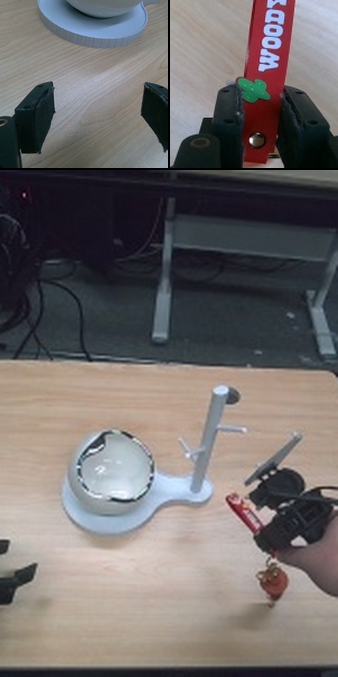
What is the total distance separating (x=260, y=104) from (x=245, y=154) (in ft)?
0.07

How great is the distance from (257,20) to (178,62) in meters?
0.16

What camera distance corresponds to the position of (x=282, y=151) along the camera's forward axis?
0.09 m

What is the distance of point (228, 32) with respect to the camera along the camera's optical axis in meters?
0.23

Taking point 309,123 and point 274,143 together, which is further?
point 274,143

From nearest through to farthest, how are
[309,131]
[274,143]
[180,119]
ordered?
[309,131] → [274,143] → [180,119]

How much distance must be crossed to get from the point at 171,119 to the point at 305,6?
0.17 meters

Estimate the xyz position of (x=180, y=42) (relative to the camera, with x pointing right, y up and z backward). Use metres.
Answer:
(-0.070, 0.040, -0.232)

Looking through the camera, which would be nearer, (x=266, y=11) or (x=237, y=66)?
(x=266, y=11)

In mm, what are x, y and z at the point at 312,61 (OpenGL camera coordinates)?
(57, 22, -243)

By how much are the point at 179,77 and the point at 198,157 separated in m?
0.18

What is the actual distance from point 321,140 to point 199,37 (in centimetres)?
18.4

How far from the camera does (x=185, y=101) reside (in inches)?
9.26

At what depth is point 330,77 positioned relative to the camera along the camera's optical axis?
0.25m

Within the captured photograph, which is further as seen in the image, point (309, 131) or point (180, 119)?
point (180, 119)

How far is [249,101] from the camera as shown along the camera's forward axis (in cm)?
9.3

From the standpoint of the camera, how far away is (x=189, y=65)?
23.4 centimetres

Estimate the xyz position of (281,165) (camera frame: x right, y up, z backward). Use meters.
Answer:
(0.028, -0.084, -0.248)

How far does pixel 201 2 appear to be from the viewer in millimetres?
231

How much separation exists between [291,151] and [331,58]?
18.2cm

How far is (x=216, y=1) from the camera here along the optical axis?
232 mm

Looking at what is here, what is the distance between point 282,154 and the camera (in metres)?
0.09

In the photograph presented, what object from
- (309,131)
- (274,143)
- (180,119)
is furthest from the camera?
(180,119)
